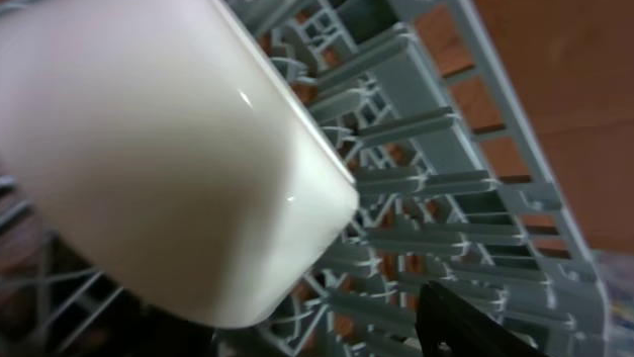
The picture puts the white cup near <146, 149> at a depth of 67 millimetres.
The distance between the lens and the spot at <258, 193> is 82 millimetres.
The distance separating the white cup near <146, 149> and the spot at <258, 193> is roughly 27 millimetres.
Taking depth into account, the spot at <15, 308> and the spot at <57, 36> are 125 millimetres apart.
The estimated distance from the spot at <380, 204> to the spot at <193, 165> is 197 millimetres.
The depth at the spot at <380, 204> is 251 millimetres.
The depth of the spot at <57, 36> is 64 millimetres.
